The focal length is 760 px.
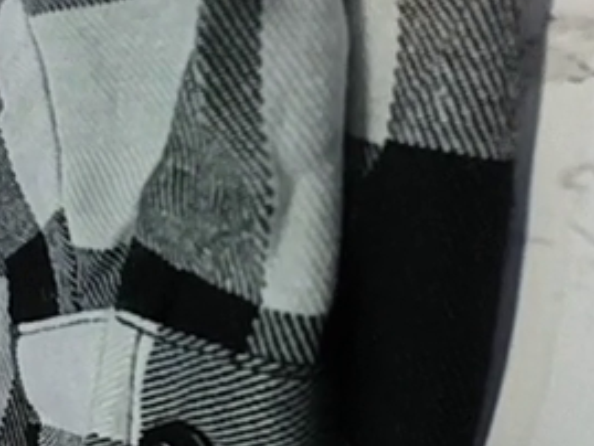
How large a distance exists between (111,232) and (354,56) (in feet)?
0.14

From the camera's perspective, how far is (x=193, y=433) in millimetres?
90

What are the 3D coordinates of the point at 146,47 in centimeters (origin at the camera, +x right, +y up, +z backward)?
(-1.9, 2.3, -9.6)

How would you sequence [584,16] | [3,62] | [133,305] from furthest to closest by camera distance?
1. [3,62]
2. [133,305]
3. [584,16]

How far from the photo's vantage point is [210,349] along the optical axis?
89 mm

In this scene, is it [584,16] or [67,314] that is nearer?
[584,16]

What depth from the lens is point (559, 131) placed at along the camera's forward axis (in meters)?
0.08

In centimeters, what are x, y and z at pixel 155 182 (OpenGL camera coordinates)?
(-1.8, 0.5, -9.5)

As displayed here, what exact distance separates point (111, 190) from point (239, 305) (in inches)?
1.11

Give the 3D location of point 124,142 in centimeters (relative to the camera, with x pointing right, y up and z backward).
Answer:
(-2.3, 1.1, -10.0)

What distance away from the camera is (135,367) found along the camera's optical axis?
9.5 centimetres

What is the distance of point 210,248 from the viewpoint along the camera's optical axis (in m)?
0.09

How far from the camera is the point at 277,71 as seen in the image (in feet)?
0.28

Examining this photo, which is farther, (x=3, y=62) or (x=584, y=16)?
(x=3, y=62)

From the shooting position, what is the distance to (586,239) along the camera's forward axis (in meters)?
0.08

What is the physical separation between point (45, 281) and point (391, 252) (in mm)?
62

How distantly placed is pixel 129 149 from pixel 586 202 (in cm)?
5.8

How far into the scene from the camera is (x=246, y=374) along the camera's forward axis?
86 mm

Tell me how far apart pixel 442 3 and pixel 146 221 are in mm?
46

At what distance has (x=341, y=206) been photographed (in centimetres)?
8.6

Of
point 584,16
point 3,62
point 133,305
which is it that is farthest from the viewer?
point 3,62

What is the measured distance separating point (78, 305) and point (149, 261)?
0.02 m
